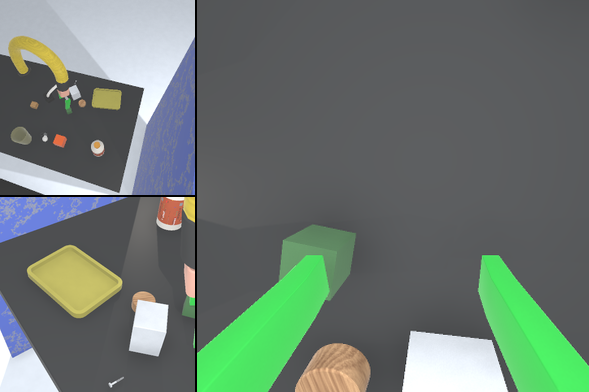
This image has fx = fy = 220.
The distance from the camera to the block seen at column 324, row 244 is 117 mm.
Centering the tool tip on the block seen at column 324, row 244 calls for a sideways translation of 42 mm to the left.
